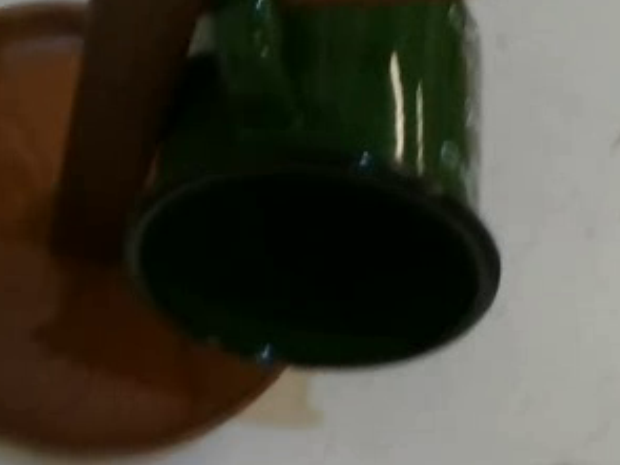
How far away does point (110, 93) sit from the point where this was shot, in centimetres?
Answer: 29.6
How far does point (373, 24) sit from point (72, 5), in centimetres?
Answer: 16.5
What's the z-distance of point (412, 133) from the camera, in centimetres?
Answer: 27.0
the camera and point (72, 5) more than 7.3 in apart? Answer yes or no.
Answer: Yes.
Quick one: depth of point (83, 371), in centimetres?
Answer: 37.1
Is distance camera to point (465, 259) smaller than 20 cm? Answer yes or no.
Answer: No.
